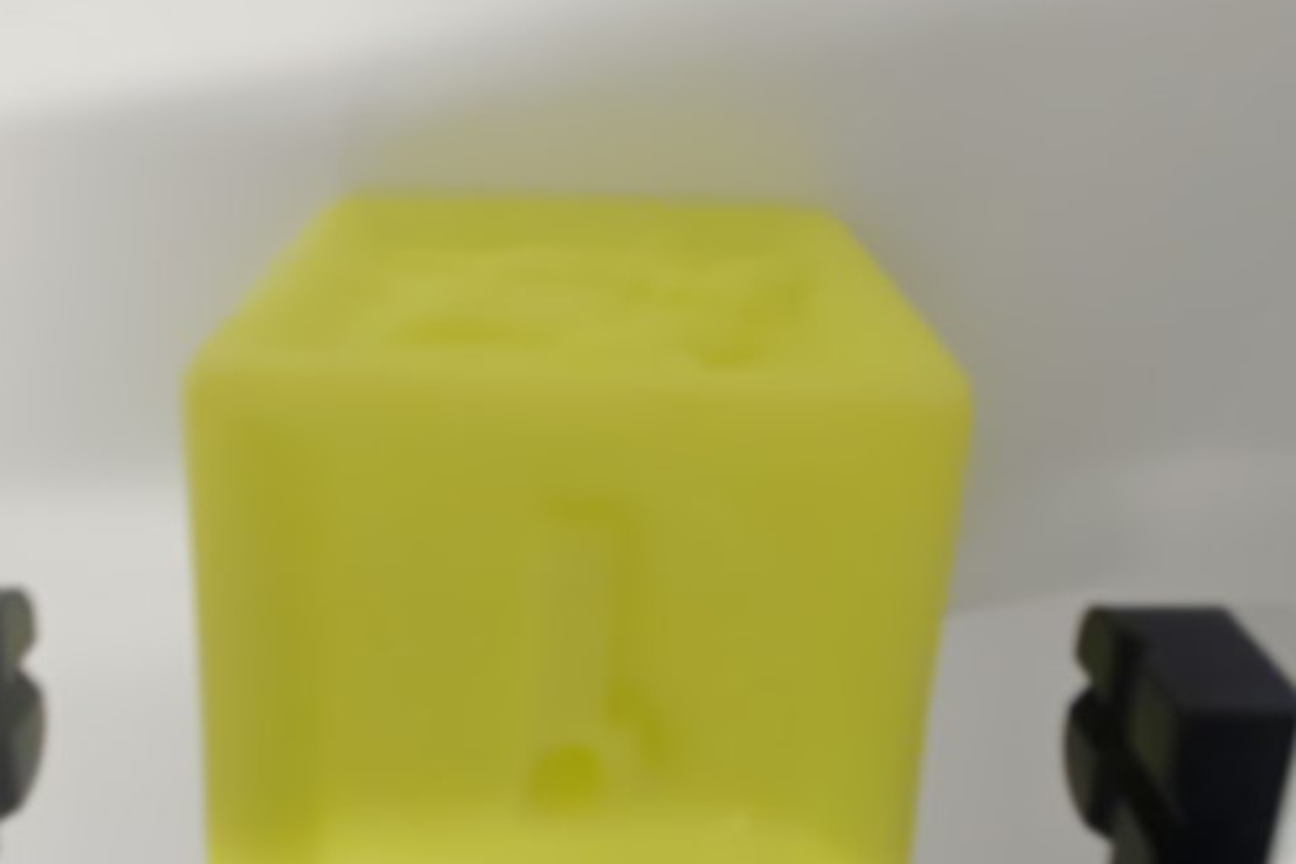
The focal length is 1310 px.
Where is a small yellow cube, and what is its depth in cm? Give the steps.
Location: (579, 487)
Endpoints: (196, 551), (951, 551)
Apparent size = 951 − 196 = 755 px
Real size ≈ 5.6 cm
Distance = focal length × real size ÷ apparent size = 1310 × 5.6 ÷ 755 = 9.7 cm
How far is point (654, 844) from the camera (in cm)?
10.4
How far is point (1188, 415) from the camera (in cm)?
14.6
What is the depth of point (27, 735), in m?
0.106
